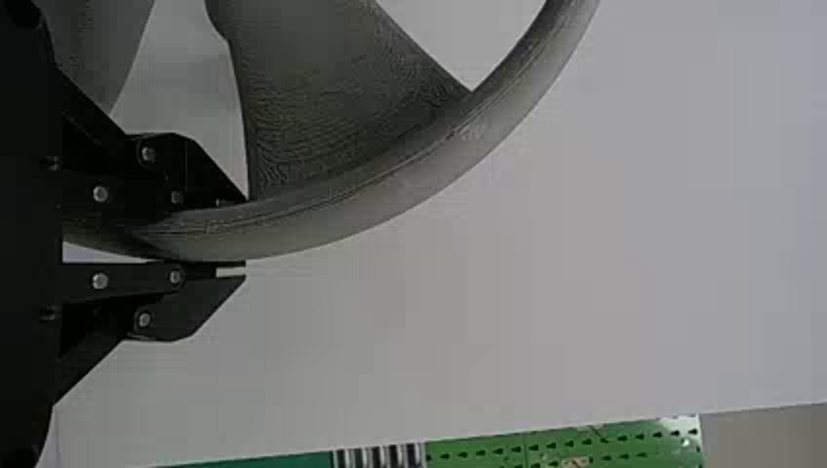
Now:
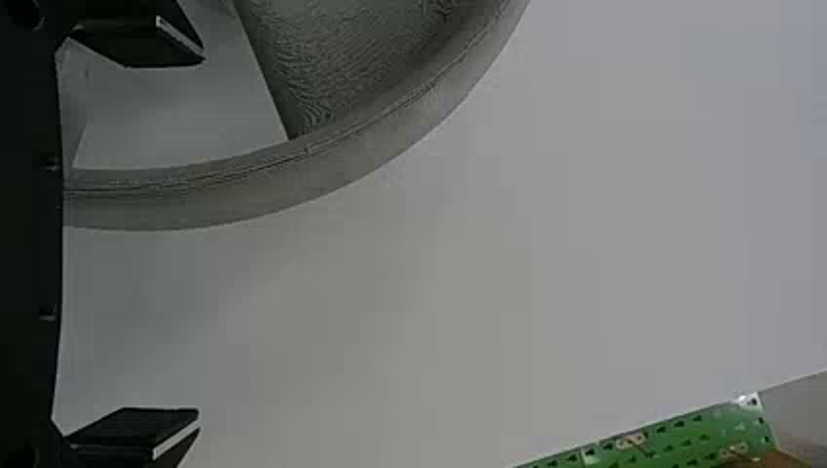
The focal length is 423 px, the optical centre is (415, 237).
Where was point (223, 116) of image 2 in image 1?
hidden
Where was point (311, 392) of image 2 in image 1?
[283, 363]
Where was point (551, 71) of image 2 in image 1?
[500, 163]
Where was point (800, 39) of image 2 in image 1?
[690, 172]
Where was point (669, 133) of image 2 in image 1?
[579, 224]
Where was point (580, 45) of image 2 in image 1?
[525, 147]
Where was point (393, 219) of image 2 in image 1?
[364, 250]
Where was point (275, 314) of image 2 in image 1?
[268, 303]
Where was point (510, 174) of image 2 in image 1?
[455, 233]
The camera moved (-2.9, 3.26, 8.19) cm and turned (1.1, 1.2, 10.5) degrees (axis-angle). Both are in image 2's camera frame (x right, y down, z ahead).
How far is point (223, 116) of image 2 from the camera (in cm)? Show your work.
In image 1: hidden, so can't triangulate
Depth ~ 22.5 cm
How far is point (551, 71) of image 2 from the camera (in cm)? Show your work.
In image 1: (500, 163)
Lens distortion: small
Corrected for the turn = (500, 163) rotated by (-1.1, -1.2, -10.5) degrees = (477, 158)
Shift in y = 158 - 71 = 87 px
Pixels from centre = 158 - 237 = -79 px
Depth = (focal length * move down - pixels from centre * move ahead) / shift = (423 * 3.26 - (-79) * 8.19) / 87 = (1378.98 - (-647.01)) / 87 = 2025.99 / 87 = 23.3 cm
